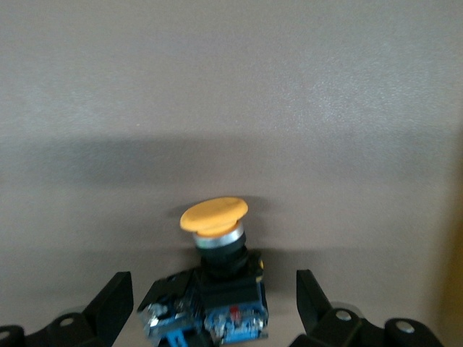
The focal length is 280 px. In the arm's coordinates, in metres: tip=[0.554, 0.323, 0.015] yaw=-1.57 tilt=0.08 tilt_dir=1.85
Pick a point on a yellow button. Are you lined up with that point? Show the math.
Yellow button: pixel (214, 217)
Going straight down, the gripper lands at: (214, 276)
Offset right in the image ≈ 0.001 m
Offset up in the image ≈ 0.038 m
Image right, in the arm's axes = (cos(yaw), sin(yaw)) = (cos(-1.57), sin(-1.57)) = (0.001, -1.000)
Image up, in the arm's axes = (-sin(yaw), cos(yaw)) = (1.000, 0.001)
Move = offset right × image right + offset up × image up = 0.001 × (0.001, -1.000) + 0.038 × (1.000, 0.001) = (0.038, -0.001) m
New position = tip + move = (0.554, 0.323) + (0.038, -0.001) = (0.592, 0.322) m
Length of the move = √(0.038² + (-0.001)²) = 0.038 m
Lined up (within 0.02 m)? 0.038 ≥ 0.02, so no
